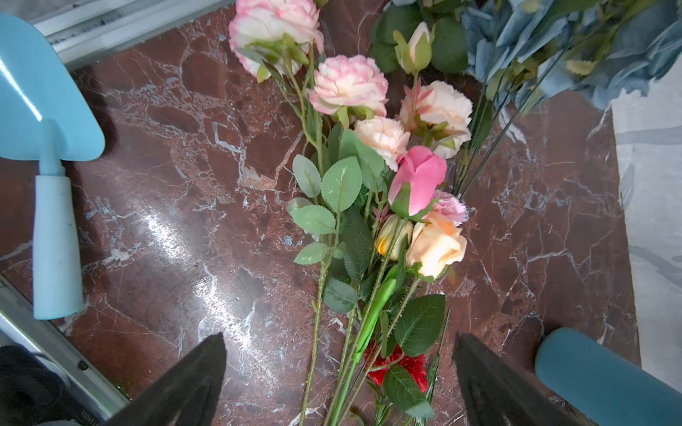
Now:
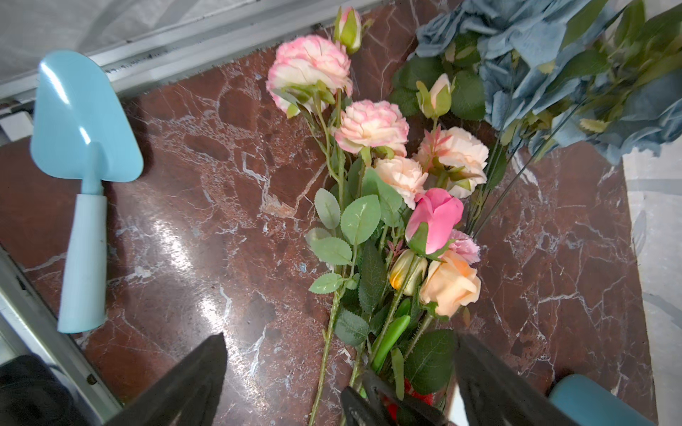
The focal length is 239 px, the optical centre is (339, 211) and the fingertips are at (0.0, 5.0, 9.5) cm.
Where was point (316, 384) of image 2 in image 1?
[310, 354]
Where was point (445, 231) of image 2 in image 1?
[428, 191]
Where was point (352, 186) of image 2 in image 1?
[332, 152]
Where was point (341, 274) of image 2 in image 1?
[326, 244]
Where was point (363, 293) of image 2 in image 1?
[349, 260]
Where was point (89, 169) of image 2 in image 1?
[46, 149]
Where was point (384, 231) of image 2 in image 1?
[369, 197]
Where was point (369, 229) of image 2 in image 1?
[351, 195]
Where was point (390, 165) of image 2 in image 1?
[369, 125]
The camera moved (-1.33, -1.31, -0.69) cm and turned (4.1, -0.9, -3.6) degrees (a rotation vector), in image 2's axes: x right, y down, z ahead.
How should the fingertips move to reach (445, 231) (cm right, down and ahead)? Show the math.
Same point in image 1: (428, 191)
Lens distortion: small, but non-square pixels can throw off triangulation
Depth ~ 20.7 cm
Right of the camera = (x - centre x) * depth / focal length = (445 - 339) * 20.7 / 239 = 9.2 cm
Down from the camera = (y - centre y) * depth / focal length = (231 - 211) * 20.7 / 239 = 1.7 cm
Offset = (right, down, depth) - fingertips = (9.2, 1.7, 20.7) - (0.0, 5.0, 9.5) = (9.2, -3.3, 11.2) cm
Would closing now pinch that exact spot? no
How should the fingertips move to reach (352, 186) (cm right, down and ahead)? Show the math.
Same point in image 1: (332, 152)
Lens distortion: small, but non-square pixels can throw off triangulation
Depth ~ 23.3 cm
Right of the camera = (x - centre x) * depth / focal length = (352 - 339) * 23.3 / 239 = 1.3 cm
Down from the camera = (y - centre y) * depth / focal length = (186 - 211) * 23.3 / 239 = -2.4 cm
Offset = (right, down, depth) - fingertips = (1.3, -2.4, 23.3) - (0.0, 5.0, 9.5) = (1.3, -7.4, 13.8) cm
Would closing now pinch that exact spot? no
